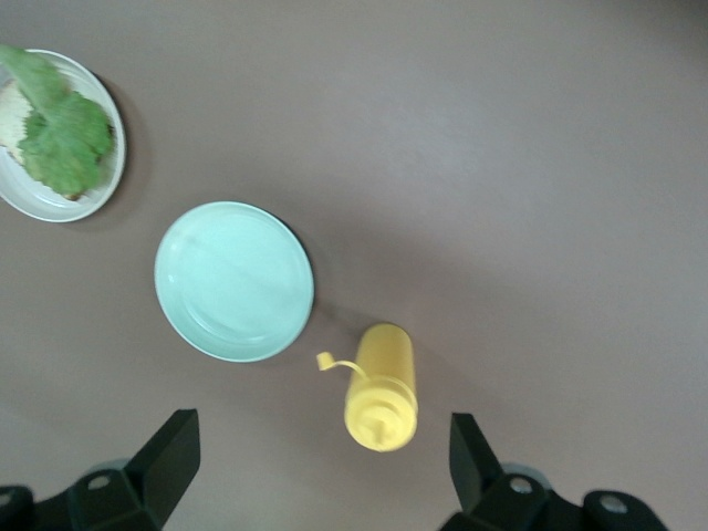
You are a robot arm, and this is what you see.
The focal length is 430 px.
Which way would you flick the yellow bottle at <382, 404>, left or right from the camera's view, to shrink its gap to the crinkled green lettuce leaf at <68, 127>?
left
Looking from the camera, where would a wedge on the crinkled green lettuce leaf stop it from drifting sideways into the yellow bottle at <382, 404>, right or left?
right
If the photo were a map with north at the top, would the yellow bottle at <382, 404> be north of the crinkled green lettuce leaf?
no
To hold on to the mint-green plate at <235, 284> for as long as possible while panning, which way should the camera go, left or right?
left
